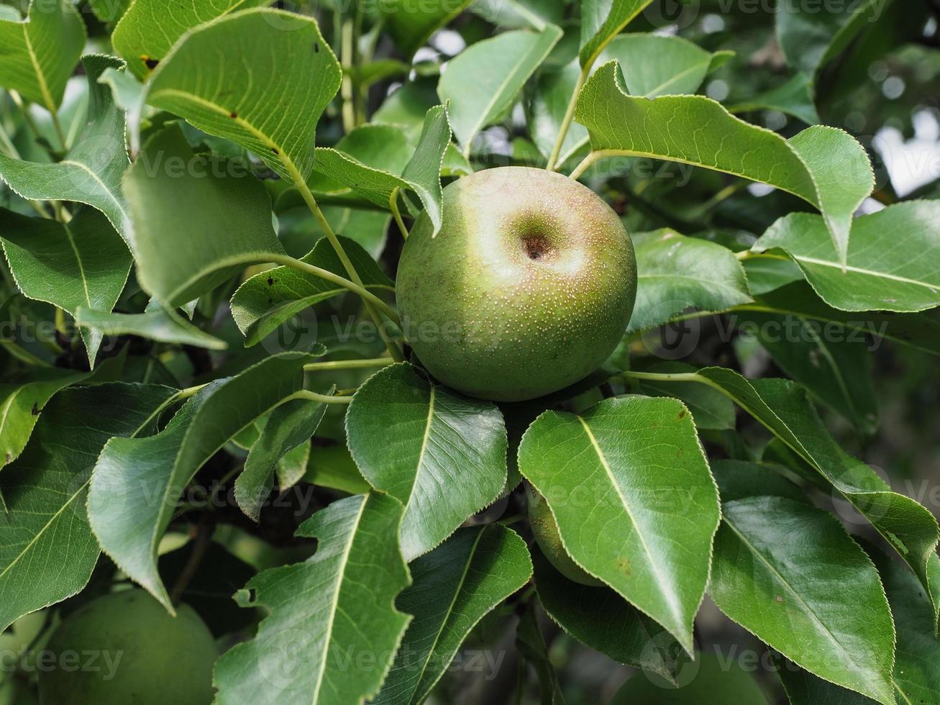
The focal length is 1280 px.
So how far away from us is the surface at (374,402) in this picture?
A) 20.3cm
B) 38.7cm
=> B
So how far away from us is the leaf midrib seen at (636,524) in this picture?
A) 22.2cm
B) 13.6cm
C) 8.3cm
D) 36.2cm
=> D
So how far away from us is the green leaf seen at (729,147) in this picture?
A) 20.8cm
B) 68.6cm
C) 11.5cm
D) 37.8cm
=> D
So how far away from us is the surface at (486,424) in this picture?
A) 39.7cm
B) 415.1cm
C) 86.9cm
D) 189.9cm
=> A
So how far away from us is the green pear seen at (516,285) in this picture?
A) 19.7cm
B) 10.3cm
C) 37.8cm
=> C
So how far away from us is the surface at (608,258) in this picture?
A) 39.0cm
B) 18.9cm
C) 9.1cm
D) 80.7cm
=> A
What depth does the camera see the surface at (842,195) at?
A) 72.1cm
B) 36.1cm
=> B
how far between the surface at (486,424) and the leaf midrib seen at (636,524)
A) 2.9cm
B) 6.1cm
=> B
